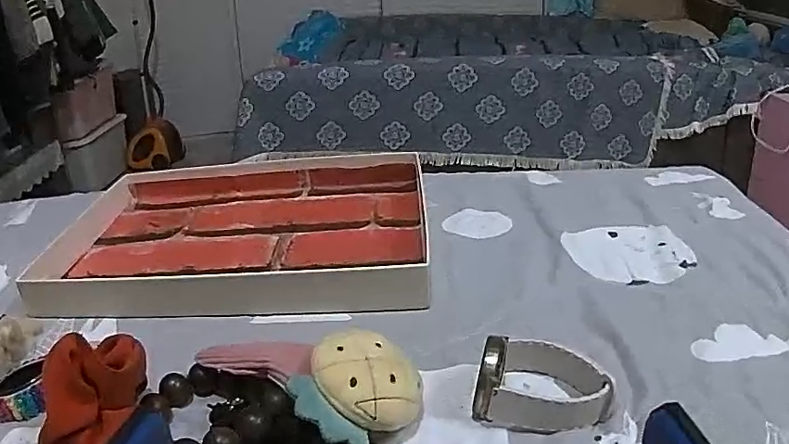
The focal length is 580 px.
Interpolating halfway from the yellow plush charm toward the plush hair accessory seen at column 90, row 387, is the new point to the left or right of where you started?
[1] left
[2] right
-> [1]
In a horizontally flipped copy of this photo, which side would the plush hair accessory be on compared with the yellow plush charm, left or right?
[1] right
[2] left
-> [1]
